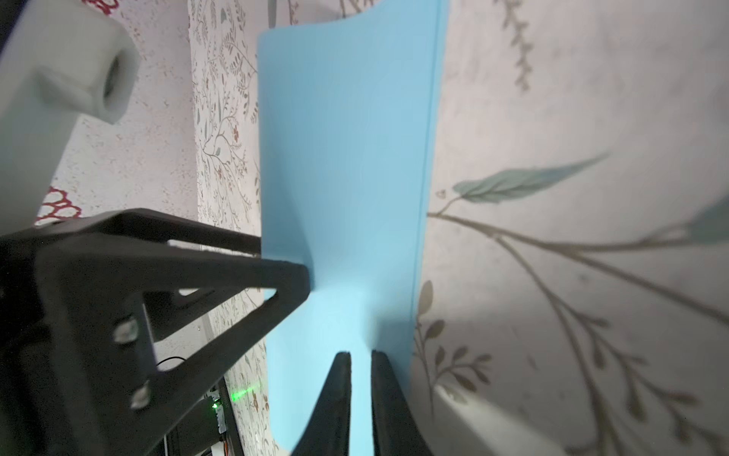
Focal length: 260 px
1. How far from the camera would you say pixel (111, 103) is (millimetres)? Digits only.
104
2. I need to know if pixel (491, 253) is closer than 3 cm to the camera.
nope
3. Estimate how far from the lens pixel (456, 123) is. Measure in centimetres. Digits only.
6.5
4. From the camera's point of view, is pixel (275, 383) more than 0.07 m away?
yep
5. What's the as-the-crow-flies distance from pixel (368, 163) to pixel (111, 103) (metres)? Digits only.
0.109
